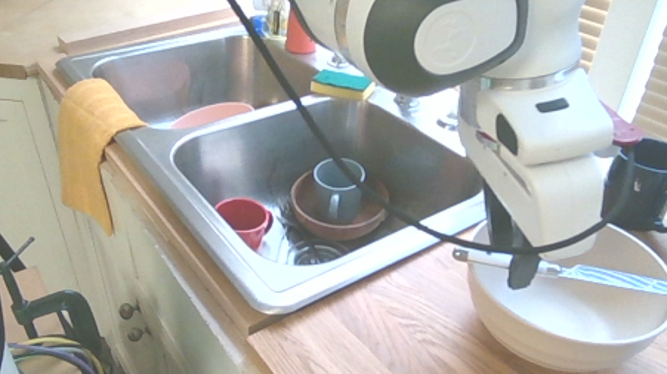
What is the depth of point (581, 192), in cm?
39.5
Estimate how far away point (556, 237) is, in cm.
41.0
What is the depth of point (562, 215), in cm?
40.1
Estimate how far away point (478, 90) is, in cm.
42.7
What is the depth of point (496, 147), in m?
0.485
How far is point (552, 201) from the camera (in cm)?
39.6
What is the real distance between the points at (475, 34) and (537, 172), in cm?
10.7
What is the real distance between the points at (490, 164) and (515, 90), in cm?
10.5
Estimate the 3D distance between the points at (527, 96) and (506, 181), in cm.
8.6
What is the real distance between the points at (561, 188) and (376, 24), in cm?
17.0
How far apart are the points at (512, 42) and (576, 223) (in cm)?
13.6
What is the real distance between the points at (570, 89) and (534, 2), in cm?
7.1
